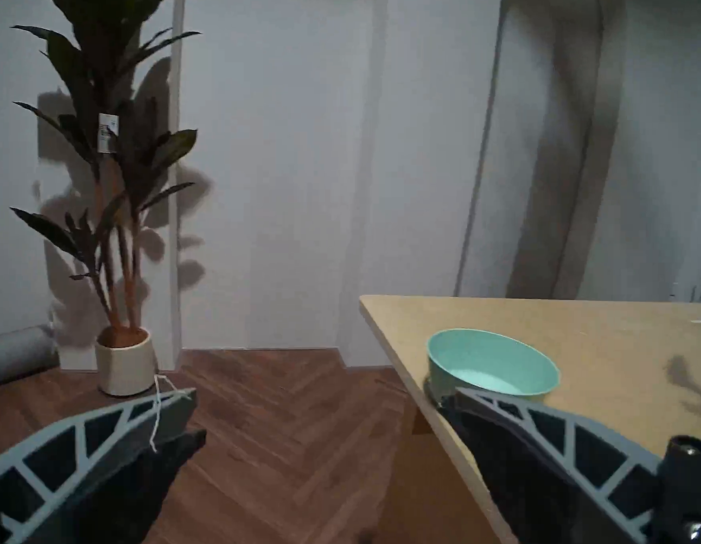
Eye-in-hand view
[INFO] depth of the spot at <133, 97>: 1.29 meters
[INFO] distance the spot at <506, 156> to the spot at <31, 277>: 2.34 meters
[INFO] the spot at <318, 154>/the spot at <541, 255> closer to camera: the spot at <318, 154>
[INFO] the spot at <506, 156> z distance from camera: 1.95 meters
